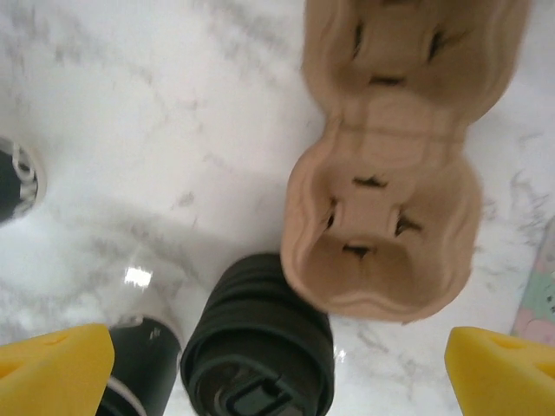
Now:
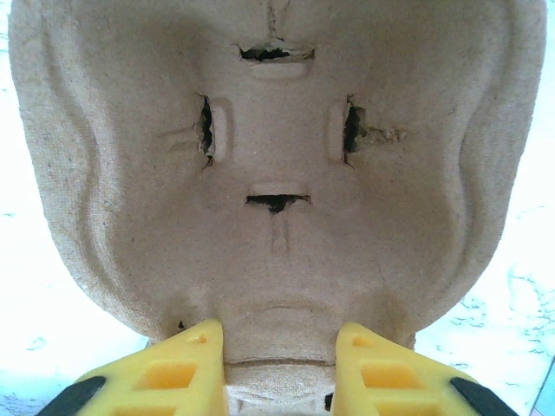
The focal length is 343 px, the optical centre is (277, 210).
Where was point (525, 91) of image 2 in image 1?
[520, 14]
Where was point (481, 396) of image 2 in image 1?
on the gripper
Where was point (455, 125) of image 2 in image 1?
[487, 31]
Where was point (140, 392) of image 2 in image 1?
on the gripper
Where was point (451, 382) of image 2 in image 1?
on the gripper
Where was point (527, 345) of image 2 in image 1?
[523, 238]
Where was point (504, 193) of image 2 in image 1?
[508, 64]
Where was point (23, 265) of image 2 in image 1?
[195, 141]
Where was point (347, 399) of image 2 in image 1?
on the gripper
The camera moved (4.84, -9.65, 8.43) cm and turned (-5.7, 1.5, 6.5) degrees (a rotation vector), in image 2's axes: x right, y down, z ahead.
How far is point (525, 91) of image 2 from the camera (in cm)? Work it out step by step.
In image 1: (520, 14)
Lens distortion: small
Without the rotation = (520, 14) rotated by (5.7, -1.5, -6.5) degrees = (496, -58)
Shift in y = -58 − 91 = -149 px
Pixels from centre = -58 − 210 = -268 px
Depth = (focal length × move down − pixels from centre × move ahead) / shift = (343 × (-9.65) − (-268) × 8.43) / (-149) = (-3309.95 − (-2259.24)) / (-149) = -1050.71 / (-149) = 7.1 cm
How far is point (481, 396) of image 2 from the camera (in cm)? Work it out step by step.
In image 1: it moves with the camera, so can't triangulate
Depth ≈ 5.8 cm
